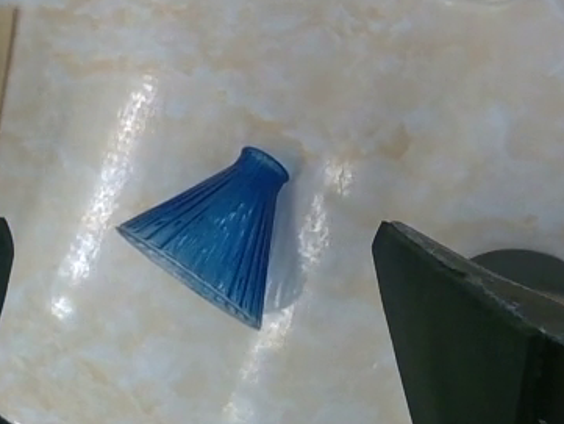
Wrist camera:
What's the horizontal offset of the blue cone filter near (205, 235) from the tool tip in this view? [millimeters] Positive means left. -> -3
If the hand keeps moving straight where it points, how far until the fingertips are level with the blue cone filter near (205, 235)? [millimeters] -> 97
